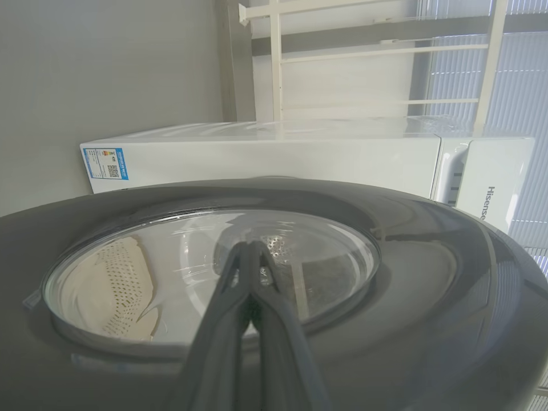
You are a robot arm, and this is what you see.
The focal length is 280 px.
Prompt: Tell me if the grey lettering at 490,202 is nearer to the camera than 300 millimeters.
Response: No.

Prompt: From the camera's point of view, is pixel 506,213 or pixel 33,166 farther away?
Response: pixel 33,166

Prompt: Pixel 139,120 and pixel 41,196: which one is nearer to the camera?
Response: pixel 41,196

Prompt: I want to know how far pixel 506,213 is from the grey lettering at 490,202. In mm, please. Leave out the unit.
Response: 27

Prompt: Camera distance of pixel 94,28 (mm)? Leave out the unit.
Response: 546

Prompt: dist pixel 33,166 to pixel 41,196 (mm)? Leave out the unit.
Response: 55

